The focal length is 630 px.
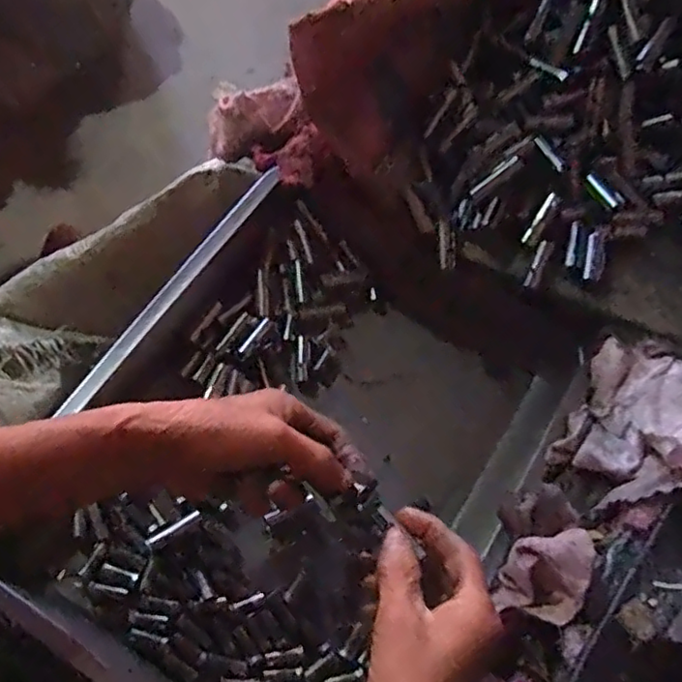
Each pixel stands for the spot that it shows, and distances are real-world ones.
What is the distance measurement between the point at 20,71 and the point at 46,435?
0.945 meters

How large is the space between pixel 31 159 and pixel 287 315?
82.7cm

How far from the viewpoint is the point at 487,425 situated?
49.1 cm

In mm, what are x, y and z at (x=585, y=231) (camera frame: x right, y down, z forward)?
(163, -70, 470)

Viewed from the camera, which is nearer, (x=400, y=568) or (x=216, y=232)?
(x=400, y=568)

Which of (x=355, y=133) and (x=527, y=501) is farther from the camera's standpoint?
(x=355, y=133)

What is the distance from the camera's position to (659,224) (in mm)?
483

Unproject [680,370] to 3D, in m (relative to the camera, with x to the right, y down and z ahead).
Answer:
(0.211, 0.022, 0.429)

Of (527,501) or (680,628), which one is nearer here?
(680,628)

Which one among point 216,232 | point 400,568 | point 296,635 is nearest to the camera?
point 400,568

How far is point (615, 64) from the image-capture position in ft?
1.597

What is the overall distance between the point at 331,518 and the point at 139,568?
0.131m

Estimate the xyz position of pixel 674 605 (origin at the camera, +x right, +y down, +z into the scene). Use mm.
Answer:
(178, 144, 349)

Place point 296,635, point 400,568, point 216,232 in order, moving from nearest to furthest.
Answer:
point 400,568
point 296,635
point 216,232

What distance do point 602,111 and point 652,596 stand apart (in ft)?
1.069

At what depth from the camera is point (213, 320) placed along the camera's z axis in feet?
1.509

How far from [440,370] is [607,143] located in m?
0.193

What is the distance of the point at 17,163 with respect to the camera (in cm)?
107.0

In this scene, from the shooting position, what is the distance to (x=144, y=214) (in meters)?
0.475

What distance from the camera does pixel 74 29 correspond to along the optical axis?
3.414 feet

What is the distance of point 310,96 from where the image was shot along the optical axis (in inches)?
17.45

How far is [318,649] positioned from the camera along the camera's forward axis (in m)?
0.378

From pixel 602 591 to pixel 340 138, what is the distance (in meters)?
0.339
